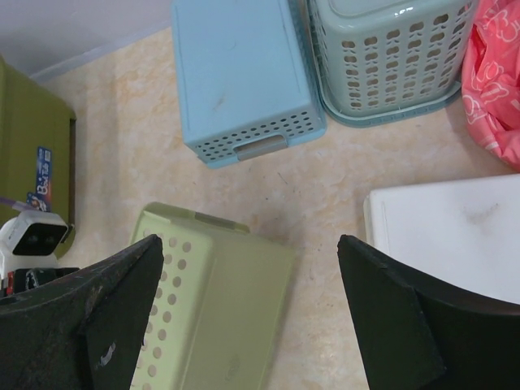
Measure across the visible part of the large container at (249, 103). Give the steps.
Physical span ≈ 20.3 cm
Edges: (178, 86), (314, 69)
Span in the image = √((314 - 178)² + (86 - 69)²) = 137 px
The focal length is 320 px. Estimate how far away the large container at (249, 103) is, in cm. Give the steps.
Distance from the camera = focal length × physical span / span in the image = 320 × 20.3 / 137 = 47.4 cm
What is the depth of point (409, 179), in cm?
42.5
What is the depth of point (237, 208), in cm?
50.0
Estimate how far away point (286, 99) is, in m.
0.417
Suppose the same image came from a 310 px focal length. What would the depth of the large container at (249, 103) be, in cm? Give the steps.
Distance from the camera = focal length × physical span / span in the image = 310 × 20.3 / 137 = 45.9 cm
